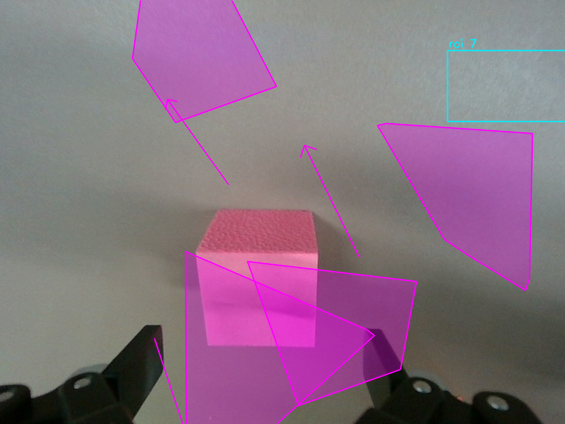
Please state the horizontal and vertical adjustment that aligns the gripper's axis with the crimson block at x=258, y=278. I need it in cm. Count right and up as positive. [-0.3, 3.0]
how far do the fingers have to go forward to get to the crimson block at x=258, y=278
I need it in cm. 1.1
